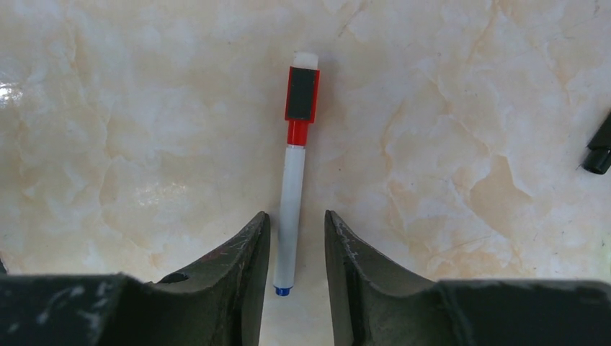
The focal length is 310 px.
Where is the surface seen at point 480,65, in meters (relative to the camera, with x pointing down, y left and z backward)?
(-0.053, -0.084, -0.148)

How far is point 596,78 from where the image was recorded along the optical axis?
15.2 cm

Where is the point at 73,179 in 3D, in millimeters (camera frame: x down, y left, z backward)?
(2, 109, -145)

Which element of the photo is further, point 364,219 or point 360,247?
point 364,219

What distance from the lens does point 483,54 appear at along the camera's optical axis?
0.148 m

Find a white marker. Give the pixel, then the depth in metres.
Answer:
(292,209), 0.146 metres

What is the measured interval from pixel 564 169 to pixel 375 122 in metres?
0.102

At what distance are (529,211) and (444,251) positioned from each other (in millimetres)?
49

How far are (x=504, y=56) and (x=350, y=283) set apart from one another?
0.467 feet

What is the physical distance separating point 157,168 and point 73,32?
7.0 cm

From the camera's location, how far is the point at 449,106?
15.0 centimetres

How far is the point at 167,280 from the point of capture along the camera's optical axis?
0.072 metres

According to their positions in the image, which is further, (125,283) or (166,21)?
(166,21)

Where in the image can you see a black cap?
(598, 154)

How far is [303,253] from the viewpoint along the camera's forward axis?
6.11 inches

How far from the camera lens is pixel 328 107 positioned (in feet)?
0.483

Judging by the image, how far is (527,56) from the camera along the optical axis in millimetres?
149

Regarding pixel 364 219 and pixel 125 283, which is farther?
pixel 364 219

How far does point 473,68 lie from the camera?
148mm
